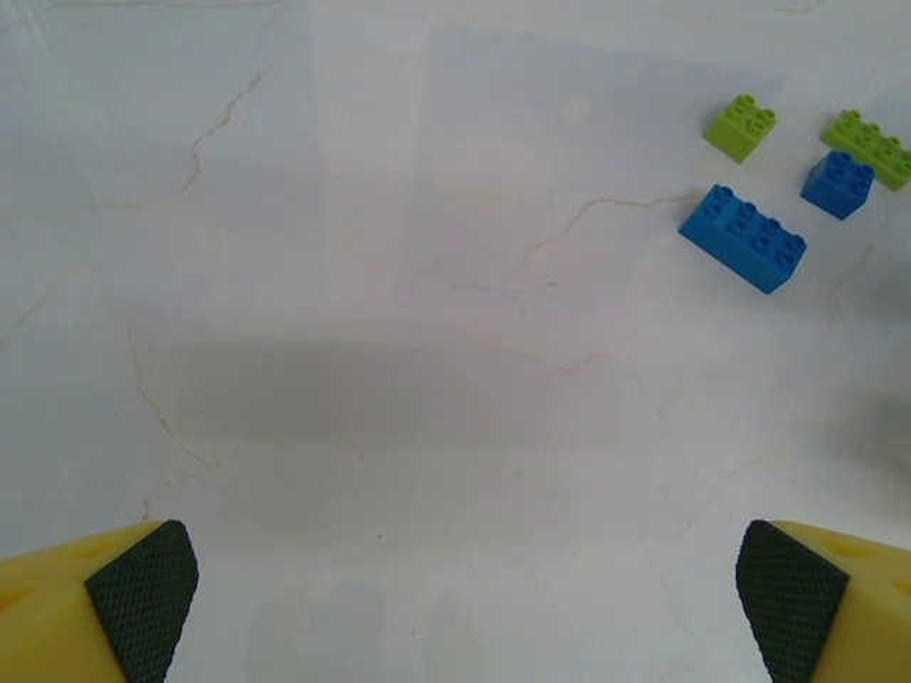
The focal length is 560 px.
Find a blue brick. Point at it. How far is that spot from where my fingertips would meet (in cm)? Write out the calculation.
Where the fingertips would meet: at (465, 548), depth ≈ 9.4 cm
Blue brick: at (750, 242), depth ≈ 31.1 cm
Ahead = object depth - fingertip depth = 31.1 - 9.4 = 21.7 cm
Right of the fingertips ≈ 16.3 cm
Down from the fingertips ≈ -9.0 cm
Straight-line distance = sqrt(ahead^2 + right^2 + down^2) = sqrt(21.7^2 + 16.3^2 + (-9.0)^2) = 28.6 cm
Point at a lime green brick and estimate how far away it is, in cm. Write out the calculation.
Pixel: (742, 127)
Edges: (722, 149), (758, 107)
Apparent size = sqrt((758 - 722)^2 + (149 - 107)^2) = 55 px
Real size ≈ 3.6 cm
Depth = focal length * real size / apparent size = 560 * 3.6 / 55 = 36.7 cm
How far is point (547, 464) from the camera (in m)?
0.255
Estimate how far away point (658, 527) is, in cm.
25.1
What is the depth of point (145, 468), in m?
0.225
